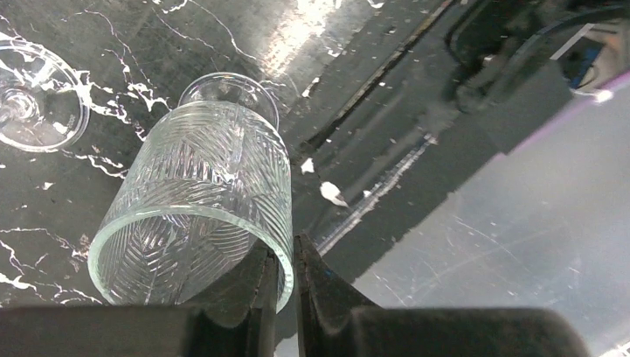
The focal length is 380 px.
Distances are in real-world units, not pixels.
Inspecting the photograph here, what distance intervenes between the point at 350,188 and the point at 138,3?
0.191 m

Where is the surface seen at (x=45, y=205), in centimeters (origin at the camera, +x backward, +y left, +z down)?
(-25.4, 19.2, 1.9)

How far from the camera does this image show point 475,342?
32 millimetres

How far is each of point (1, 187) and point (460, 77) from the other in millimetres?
328

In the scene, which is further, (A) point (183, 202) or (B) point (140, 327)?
(A) point (183, 202)

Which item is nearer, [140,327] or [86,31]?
[140,327]

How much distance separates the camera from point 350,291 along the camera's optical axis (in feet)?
0.283

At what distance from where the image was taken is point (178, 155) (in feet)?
0.439

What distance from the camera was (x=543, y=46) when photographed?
0.891ft

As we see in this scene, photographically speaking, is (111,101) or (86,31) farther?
(111,101)

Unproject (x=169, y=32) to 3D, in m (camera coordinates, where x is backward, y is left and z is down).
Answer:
(-0.223, 0.087, -0.087)

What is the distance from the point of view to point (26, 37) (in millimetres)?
207

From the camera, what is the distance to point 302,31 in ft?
0.787

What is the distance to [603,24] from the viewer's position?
279mm

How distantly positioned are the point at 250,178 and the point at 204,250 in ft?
0.148

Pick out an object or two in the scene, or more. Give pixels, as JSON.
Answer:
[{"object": "clear ribbed wine glass", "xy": [199, 182]}]

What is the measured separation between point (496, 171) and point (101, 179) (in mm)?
308

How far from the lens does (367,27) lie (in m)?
0.248
